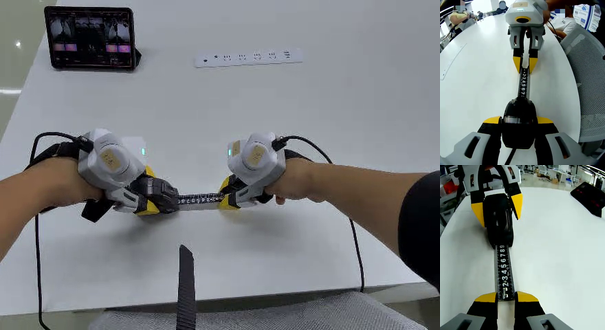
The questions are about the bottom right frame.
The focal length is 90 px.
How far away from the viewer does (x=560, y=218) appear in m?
0.25

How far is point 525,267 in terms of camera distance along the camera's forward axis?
15.6cm

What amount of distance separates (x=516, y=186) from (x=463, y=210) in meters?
0.26

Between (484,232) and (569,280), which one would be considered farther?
(484,232)

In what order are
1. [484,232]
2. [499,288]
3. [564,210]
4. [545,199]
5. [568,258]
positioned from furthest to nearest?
[545,199]
[564,210]
[484,232]
[568,258]
[499,288]

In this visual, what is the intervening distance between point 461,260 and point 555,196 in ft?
1.39

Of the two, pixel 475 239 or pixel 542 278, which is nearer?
pixel 542 278

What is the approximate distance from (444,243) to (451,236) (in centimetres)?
3.0

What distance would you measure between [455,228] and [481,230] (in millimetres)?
92

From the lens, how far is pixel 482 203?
0.452 feet

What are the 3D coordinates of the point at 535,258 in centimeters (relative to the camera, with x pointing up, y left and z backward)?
(-2.0, -2.3, -16.8)

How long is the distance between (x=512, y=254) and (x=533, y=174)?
5.27 m

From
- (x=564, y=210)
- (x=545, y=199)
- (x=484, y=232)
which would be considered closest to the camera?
(x=484, y=232)

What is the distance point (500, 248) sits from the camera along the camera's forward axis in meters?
0.16

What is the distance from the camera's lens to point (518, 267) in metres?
0.16

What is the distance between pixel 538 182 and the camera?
2.78 meters

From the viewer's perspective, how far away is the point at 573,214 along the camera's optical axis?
274 millimetres

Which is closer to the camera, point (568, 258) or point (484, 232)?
point (568, 258)

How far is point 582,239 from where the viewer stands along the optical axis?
0.678 feet

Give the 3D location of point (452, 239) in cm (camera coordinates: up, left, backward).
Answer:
(2.1, 17.7, -19.1)

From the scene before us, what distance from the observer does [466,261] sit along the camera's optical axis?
0.15 meters

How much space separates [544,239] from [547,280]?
9.0 cm

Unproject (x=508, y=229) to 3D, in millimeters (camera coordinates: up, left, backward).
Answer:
(30, 23, -153)
